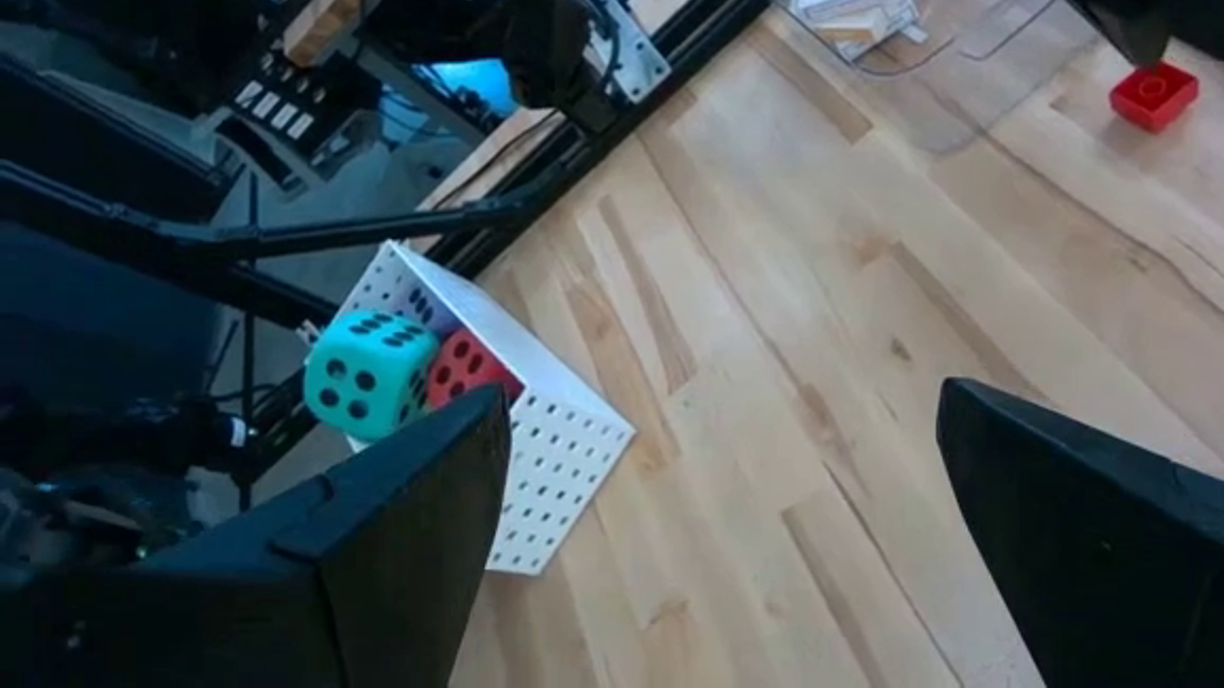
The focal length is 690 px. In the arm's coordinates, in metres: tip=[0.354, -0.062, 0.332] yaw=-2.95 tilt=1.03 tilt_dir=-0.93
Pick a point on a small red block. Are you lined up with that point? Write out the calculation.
Small red block: at (1155, 94)
Going straight down, the gripper lands at: (1087, 611)
Gap right in the image ~ 0.113 m
Gap up in the image ~ 0.274 m
Image right, in the arm's axes = (cos(yaw), sin(yaw)) = (cos(-2.95), sin(-2.95)) = (-0.982, -0.190)
Image up, in the arm's axes = (-sin(yaw), cos(yaw)) = (0.190, -0.982)
Move = gap right * image right + gap up * image up = 0.113 * (-0.982, -0.190) + 0.274 * (0.190, -0.982) = (-0.059, -0.291) m
New position = tip + move = (0.354, -0.062) + (-0.059, -0.291) = (0.295, -0.353) m
Length of the move = sqrt((-0.059)**2 + (-0.291)**2) = 0.297 m
Lined up (within 0.02 m)? 0.297 >= 0.02, so no
